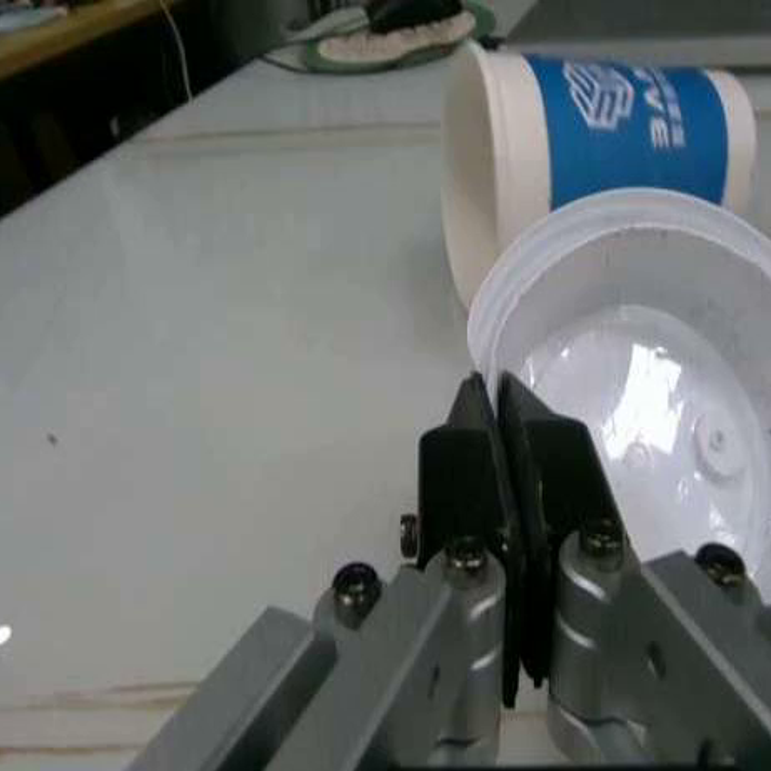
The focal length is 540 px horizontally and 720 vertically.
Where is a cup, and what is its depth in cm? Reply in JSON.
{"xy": [546, 132], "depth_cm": 19.3}
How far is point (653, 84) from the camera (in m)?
0.212
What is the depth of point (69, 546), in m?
0.191
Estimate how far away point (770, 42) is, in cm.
37.1
